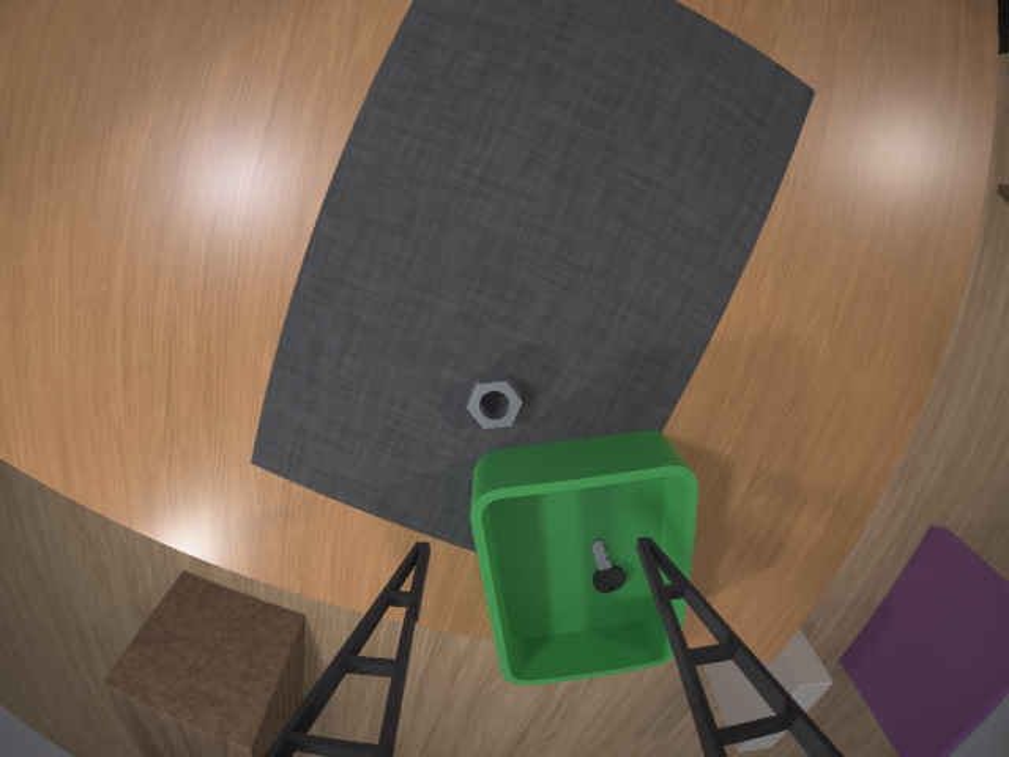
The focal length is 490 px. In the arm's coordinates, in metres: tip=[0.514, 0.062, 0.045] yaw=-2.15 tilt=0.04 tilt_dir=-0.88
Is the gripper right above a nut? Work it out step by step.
Nut: at (494, 415)
Going straight down, the gripper lands at: (519, 416)
Offset right in the image ≈ -0.015 m
Offset up in the image ≈ 0.005 m
Image right, in the arm's axes = (cos(yaw), sin(yaw)) = (cos(-2.15), sin(-2.15)) = (-0.547, -0.837)
Image up, in the arm's axes = (-sin(yaw), cos(yaw)) = (0.837, -0.547)
Move = offset right × image right + offset up × image up = -0.015 × (-0.547, -0.837) + 0.005 × (0.837, -0.547) = (0.012, 0.010) m
New position = tip + move = (0.514, 0.062) + (0.012, 0.010) = (0.526, 0.072) m
Distance to move = √(0.012² + 0.010²) = 0.016 m
Lined up (within 0.02 m)? 0.016 < 0.02, so yes
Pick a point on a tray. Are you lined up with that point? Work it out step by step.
Tray: at (563, 559)
Going straight down, the gripper lands at: (519, 416)
Offset right in the image ≈ 0.028 m
Offset up in the image ≈ -0.101 m
Image right, in the arm's axes = (cos(yaw), sin(yaw)) = (cos(-2.15), sin(-2.15)) = (-0.547, -0.837)
Image up, in the arm's axes = (-sin(yaw), cos(yaw)) = (0.837, -0.547)
Move = offset right × image right + offset up × image up = 0.028 × (-0.547, -0.837) + (-0.101) × (0.837, -0.547) = (-0.100, 0.032) m
New position = tip + move = (0.514, 0.062) + (-0.100, 0.032) = (0.414, 0.094) m
Distance to move = √((-0.100)² + 0.032²) = 0.105 m
Lined up (within 0.02 m)? 0.105 ≥ 0.02, so no
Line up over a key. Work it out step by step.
Key: at (606, 571)
Going straight down, the gripper lands at: (519, 416)
Offset right in the image ≈ 0.057 m
Offset up in the image ≈ -0.111 m
Image right, in the arm's axes = (cos(yaw), sin(yaw)) = (cos(-2.15), sin(-2.15)) = (-0.547, -0.837)
Image up, in the arm's axes = (-sin(yaw), cos(yaw)) = (0.837, -0.547)
Move = offset right × image right + offset up × image up = 0.057 × (-0.547, -0.837) + (-0.111) × (0.837, -0.547) = (-0.124, 0.013) m
New position = tip + move = (0.514, 0.062) + (-0.124, 0.013) = (0.390, 0.075) m
Distance to move = √((-0.124)² + 0.013²) = 0.125 m
Lined up before the move (within 0.02 m)? 0.125 ≥ 0.02, so no
